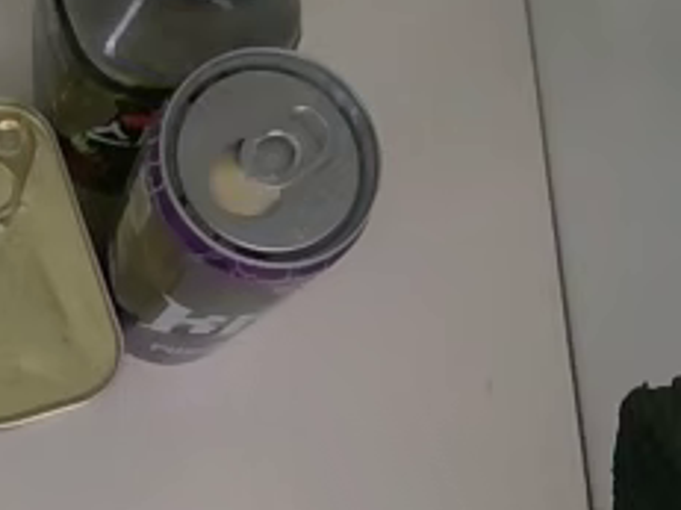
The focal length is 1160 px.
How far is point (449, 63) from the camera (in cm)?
46.8
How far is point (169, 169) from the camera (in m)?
0.27
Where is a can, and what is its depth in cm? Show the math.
Pixel: (260, 157)
Edges: (162, 114), (291, 290)
Size in the image = √((291 − 162)² + (290 − 114)²) = 218 px
Physical size ≈ 5.1 cm
Distance = focal length × physical size / size in the image = 1160 × 5.1 / 218 = 27.1 cm
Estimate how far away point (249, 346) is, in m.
0.42
